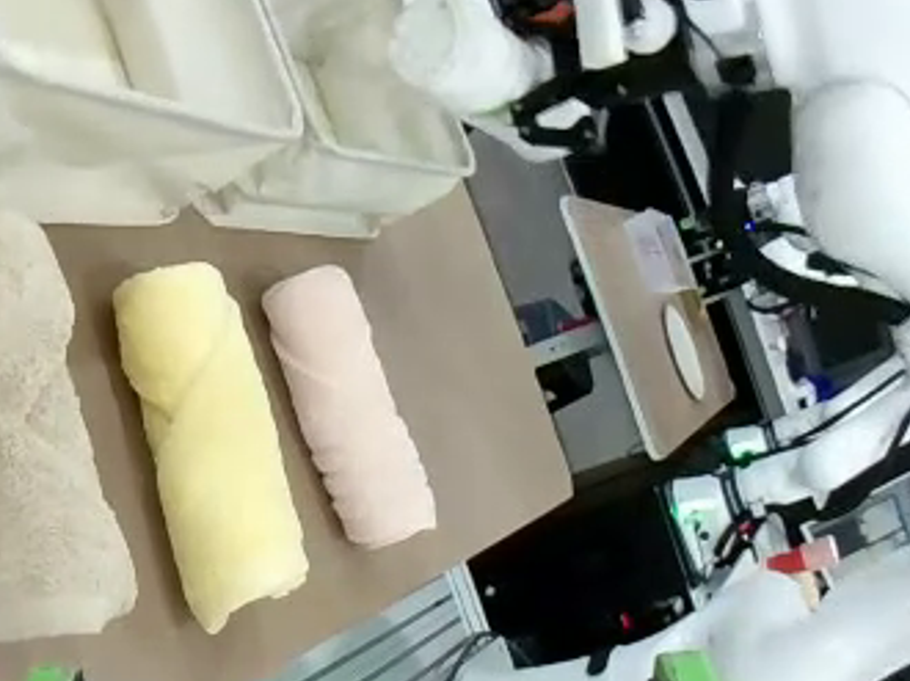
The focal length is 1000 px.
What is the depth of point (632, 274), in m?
2.31
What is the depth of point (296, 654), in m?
0.67
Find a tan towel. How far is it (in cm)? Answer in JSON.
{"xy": [31, 544], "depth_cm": 42.1}
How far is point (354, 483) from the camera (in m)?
0.75
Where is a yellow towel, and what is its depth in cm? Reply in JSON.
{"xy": [183, 343], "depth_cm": 58.5}
